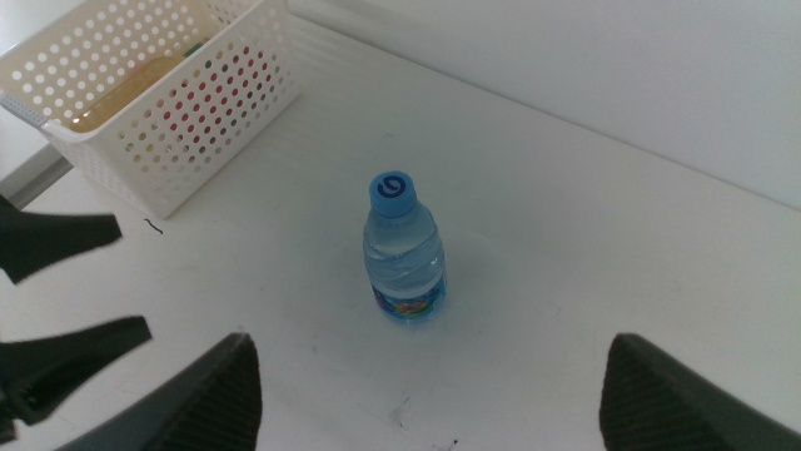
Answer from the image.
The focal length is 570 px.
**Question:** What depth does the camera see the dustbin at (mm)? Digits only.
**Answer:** 511

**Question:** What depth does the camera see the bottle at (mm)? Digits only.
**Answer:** 409

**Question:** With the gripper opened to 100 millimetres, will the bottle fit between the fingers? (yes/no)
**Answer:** Yes.

